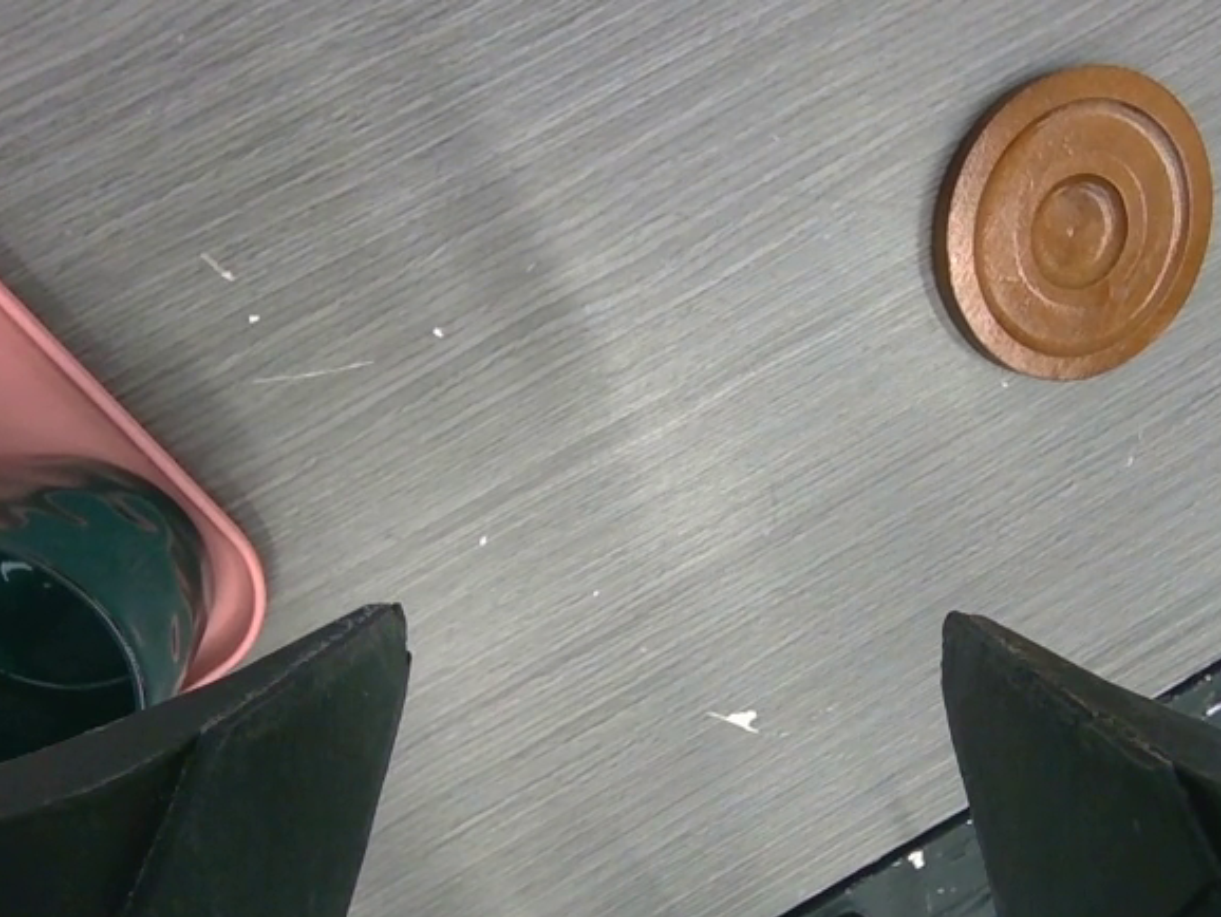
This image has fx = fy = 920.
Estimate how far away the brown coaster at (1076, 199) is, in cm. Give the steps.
Real size ≈ 10.9 cm
Opposite edges: (1009, 366), (1142, 77)
Size in pixels = √((1142 − 1009)² + (366 − 77)²) = 318 px
Depth = focal length × real size ÷ size in pixels = 920 × 10.9 ÷ 318 = 31.5 cm
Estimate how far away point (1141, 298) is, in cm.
34.5
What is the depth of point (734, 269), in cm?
31.5
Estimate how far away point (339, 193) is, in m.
0.28
